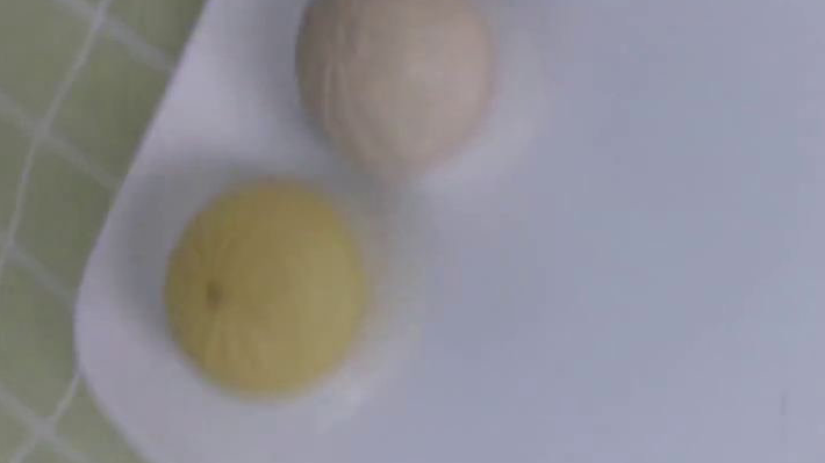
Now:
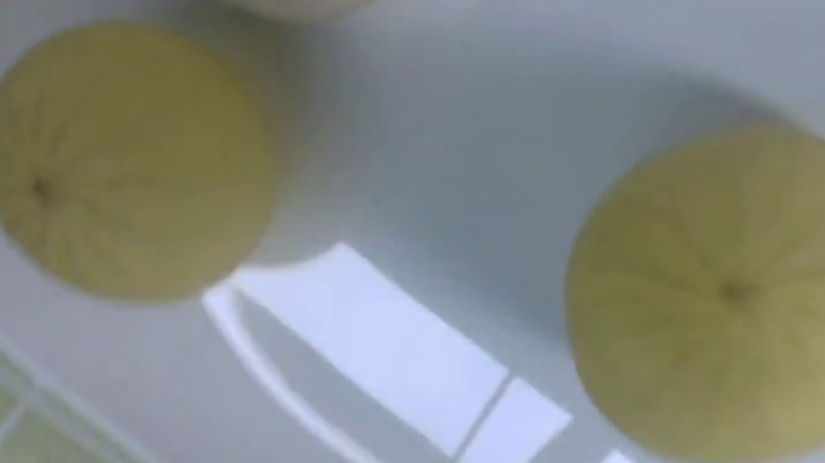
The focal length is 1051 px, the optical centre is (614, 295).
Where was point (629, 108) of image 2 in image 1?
[609, 234]
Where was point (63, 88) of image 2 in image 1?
[246, 228]
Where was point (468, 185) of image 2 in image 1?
[503, 292]
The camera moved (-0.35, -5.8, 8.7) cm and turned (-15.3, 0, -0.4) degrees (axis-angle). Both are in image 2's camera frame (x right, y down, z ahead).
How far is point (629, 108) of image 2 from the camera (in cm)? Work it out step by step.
Match in image 1: (609, 234)
Lens distortion: small
Without the rotation = (609, 234) rotated by (15.3, 0, 0.4) degrees = (610, -59)
Shift in y = -59 - 108 = -167 px
Pixels from centre = -59 - 295 = -354 px
Depth = (focal length * move down - pixels from centre * move ahead) / shift = (1051 * (-5.8) - (-354) * 8.7) / (-167) = (-6095.8 - (-3079.8)) / (-167) = -3016 / (-167) = 18.1 cm
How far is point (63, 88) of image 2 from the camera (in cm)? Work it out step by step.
Match in image 1: (246, 228)
Lens distortion: small
Without the rotation = (246, 228) rotated by (15.3, 0, 0.4) degrees = (227, -69)
Shift in x = 227 - 63 = 164 px
Pixels from centre = 227 - 614 = -387 px
Depth = (focal length * move right - pixels from centre * move ahead) / shift = (1051 * (-0.35) - (-387) * 8.7) / 164 = (-367.85 - (-3366.9)) / 164 = 2999.05 / 164 = 18.3 cm
